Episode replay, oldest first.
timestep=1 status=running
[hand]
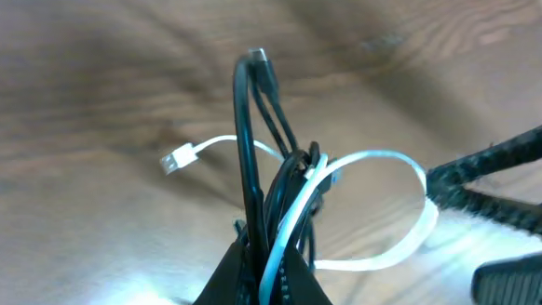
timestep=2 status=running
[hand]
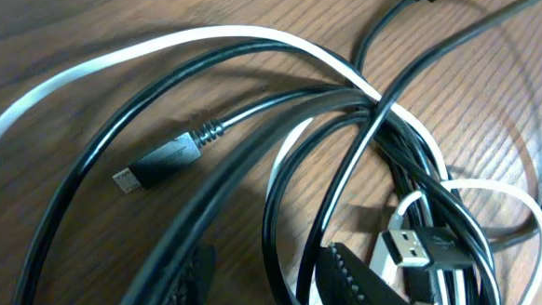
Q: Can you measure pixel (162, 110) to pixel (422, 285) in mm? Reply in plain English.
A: approx 114 mm
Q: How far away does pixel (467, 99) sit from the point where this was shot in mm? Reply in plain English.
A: 158 mm or so.
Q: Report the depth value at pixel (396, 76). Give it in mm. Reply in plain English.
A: 138 mm from the camera.
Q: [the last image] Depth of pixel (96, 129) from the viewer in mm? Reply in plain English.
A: Close to 98 mm.
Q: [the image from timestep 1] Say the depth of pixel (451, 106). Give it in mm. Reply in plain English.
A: Estimated at 444 mm.
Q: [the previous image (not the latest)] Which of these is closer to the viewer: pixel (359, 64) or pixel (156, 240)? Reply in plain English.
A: Closer: pixel (156, 240)
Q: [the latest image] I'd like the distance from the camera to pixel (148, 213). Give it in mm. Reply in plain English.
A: Around 98 mm.
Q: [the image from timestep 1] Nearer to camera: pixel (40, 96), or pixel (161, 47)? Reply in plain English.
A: pixel (40, 96)
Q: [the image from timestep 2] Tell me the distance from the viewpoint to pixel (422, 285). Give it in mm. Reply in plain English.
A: Depth: 111 mm.
